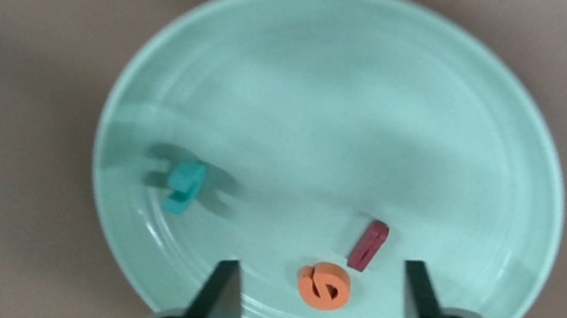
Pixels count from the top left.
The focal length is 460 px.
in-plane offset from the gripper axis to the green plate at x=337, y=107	0.5 cm right, 6.0 cm up
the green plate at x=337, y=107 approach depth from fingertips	3.7 cm
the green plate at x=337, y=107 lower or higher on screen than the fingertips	higher
